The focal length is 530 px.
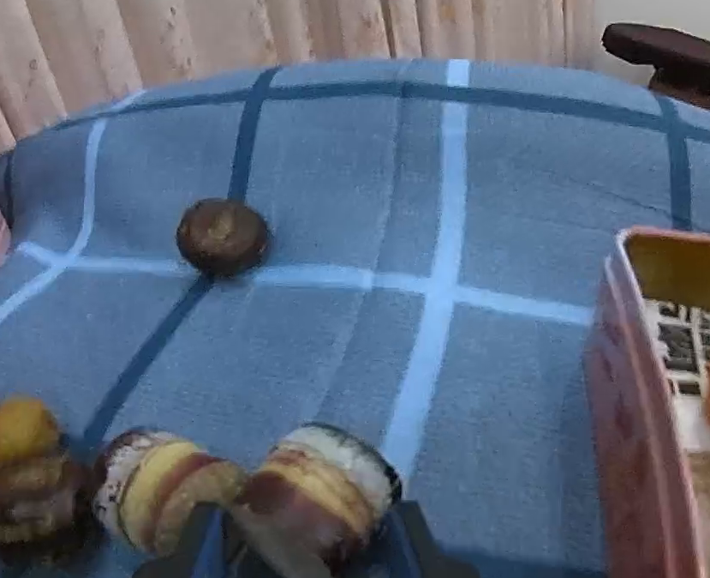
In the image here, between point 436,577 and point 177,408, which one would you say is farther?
point 177,408

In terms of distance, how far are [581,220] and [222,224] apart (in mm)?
153

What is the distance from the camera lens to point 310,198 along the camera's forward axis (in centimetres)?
24.1

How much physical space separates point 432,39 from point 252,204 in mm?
1369

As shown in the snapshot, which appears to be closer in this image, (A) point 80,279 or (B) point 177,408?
(B) point 177,408

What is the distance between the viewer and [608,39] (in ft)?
5.113

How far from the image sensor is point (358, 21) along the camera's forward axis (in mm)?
1161

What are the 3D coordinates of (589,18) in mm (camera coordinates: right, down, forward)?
(1049, -1239, 1949)

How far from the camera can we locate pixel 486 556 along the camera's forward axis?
11.9cm

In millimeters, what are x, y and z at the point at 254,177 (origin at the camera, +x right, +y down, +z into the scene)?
(-48, -55, 251)

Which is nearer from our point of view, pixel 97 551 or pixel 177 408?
pixel 97 551

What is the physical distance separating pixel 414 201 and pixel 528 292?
66 millimetres

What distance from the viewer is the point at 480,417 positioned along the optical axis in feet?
0.507

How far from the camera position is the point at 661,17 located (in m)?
1.796

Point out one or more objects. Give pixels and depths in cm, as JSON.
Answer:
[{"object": "pink tin", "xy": [647, 485], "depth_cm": 9.8}, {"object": "purple-and-white cut fruit", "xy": [320, 514], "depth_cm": 10.3}, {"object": "dark fruit", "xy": [30, 508], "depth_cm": 11.2}, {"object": "small yellow-green fruit", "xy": [23, 427], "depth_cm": 14.4}]

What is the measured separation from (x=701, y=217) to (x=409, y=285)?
137mm

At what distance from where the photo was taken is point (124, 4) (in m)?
0.836

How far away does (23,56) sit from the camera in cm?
71.7
